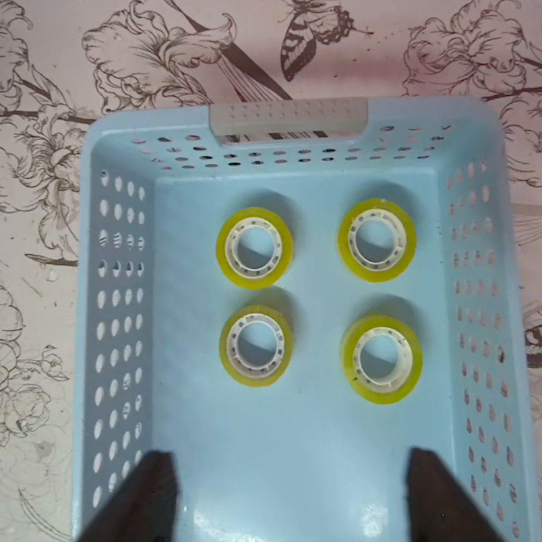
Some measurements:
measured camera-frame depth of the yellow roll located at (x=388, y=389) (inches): 10.8
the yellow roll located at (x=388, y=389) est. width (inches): 1.9
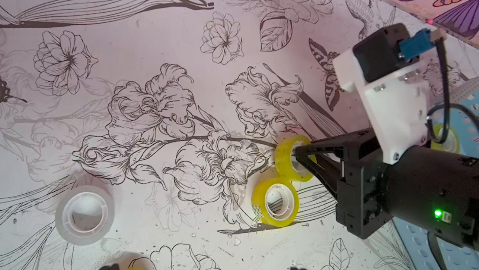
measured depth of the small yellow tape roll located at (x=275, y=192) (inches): 11.2
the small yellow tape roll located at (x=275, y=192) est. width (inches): 2.0
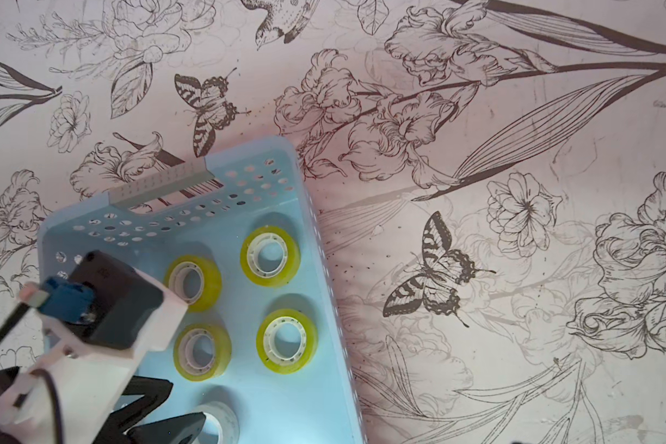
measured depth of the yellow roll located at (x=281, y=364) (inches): 11.6
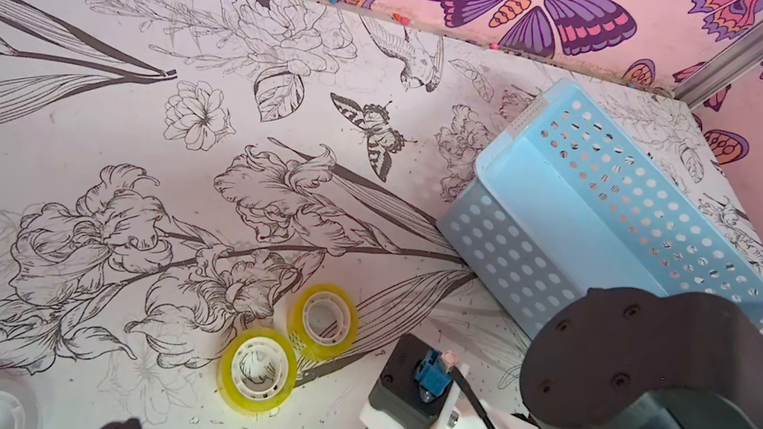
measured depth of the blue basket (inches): 19.6
